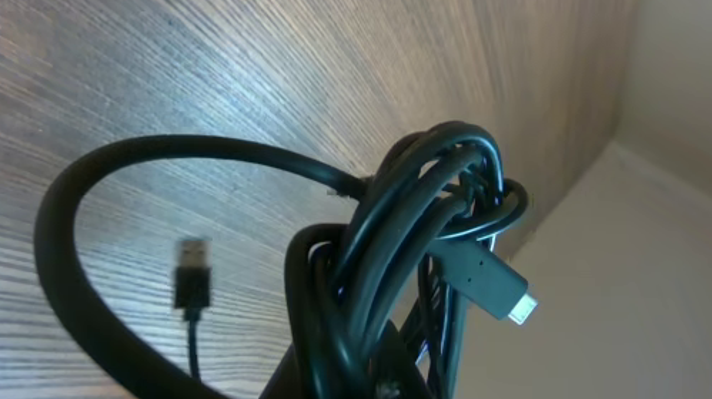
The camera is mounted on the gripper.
Need the farther of the table at (179, 50) and the flat dark plug at (191, 277) from the camera.
Answer:
the flat dark plug
From the camera, how far is the small metal-tipped plug at (507, 295)? Use centimetres.
Answer:
14.8 centimetres
How far away from the viewer does the surface at (284, 71) sit? Use centimetres.
Answer:
25.6 centimetres
I need the actual distance from the flat dark plug at (191, 277) to the table at (179, 50), not the on-screen one. Use centimetres.
Answer:
15.9 centimetres
How far away does the surface at (177, 302) sit from the point where this was shot? Use centimetres.
Answer:
31.5 centimetres
